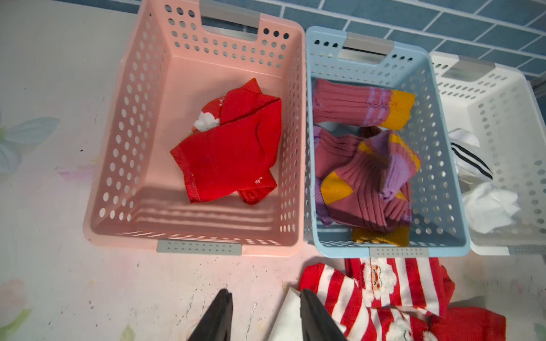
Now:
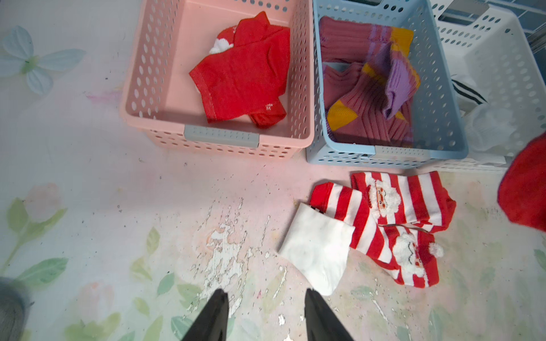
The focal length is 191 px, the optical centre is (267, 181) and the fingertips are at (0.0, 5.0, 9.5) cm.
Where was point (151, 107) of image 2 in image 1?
[127, 195]
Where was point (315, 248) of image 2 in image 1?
out of view
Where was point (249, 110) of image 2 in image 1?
[236, 189]
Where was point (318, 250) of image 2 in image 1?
out of view
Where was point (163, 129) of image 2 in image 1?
[134, 245]
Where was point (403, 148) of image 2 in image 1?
[399, 248]
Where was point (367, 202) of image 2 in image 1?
[360, 285]
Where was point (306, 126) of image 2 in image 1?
[295, 223]
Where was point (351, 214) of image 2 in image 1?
[343, 301]
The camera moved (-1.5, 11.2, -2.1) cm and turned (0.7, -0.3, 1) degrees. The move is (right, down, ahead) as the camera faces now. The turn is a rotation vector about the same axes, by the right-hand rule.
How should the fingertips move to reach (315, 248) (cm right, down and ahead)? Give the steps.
In image 1: out of view, so can't triangulate
Depth ≈ 25.4 cm
Right of the camera ≈ 6.4 cm
Down from the camera ≈ 8.4 cm
Offset = (right, down, depth) - fingertips = (6.4, 8.4, 25.4) - (0.0, 5.0, 9.5) = (6.4, 3.4, 15.9) cm
Between the fingers? no
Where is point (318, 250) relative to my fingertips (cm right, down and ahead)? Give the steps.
In image 1: out of view, so can't triangulate
Depth ≈ 25.4 cm
Right of the camera ≈ 6.8 cm
Down from the camera ≈ 8.5 cm
Offset = (right, down, depth) - fingertips = (6.8, 8.5, 25.4) - (0.0, 5.0, 9.5) = (6.8, 3.5, 15.9) cm
Between the fingers? no
